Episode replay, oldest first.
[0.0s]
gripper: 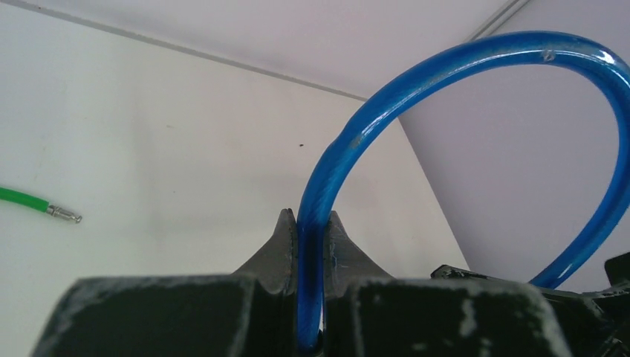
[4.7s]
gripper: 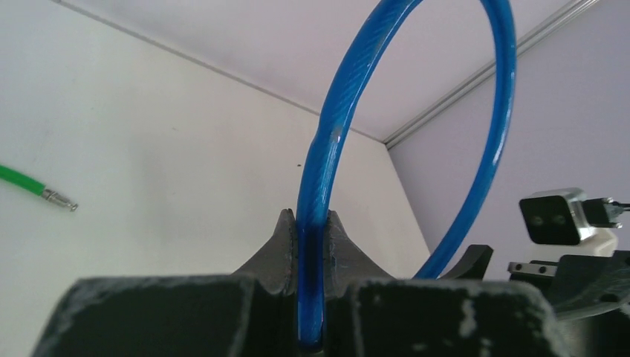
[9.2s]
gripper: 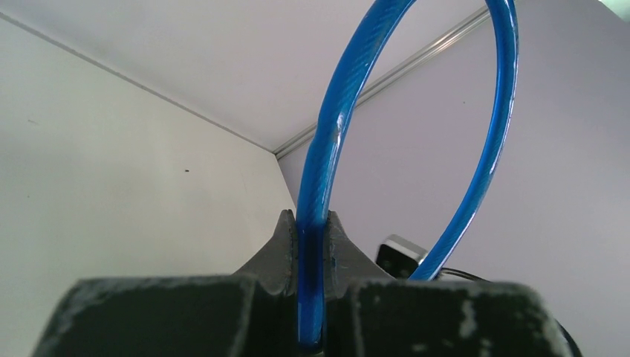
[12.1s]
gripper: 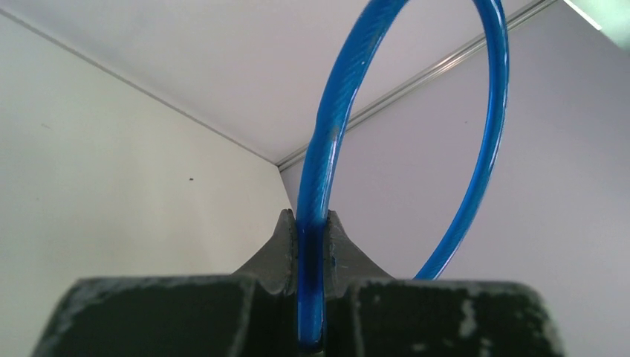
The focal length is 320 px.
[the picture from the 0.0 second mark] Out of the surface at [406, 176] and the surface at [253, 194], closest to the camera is the surface at [253, 194].
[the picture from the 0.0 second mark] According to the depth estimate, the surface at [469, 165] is 83cm from the camera.
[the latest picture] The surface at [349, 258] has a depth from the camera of 9cm.
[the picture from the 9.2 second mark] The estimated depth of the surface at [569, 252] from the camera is 69cm.
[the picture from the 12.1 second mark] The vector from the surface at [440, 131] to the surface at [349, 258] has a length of 89cm.
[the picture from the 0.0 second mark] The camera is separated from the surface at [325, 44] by 71cm.
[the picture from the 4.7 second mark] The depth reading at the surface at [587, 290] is 18cm.
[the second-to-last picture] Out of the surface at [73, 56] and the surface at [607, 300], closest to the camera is the surface at [73, 56].
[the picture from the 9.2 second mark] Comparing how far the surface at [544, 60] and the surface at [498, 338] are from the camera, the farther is the surface at [544, 60].
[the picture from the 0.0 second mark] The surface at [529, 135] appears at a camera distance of 73cm.
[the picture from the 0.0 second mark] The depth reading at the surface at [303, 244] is 10cm.
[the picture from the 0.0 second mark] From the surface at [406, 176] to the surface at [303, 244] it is 75cm.
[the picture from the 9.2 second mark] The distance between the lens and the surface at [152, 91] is 69cm.
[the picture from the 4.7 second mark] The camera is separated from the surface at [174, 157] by 46cm.
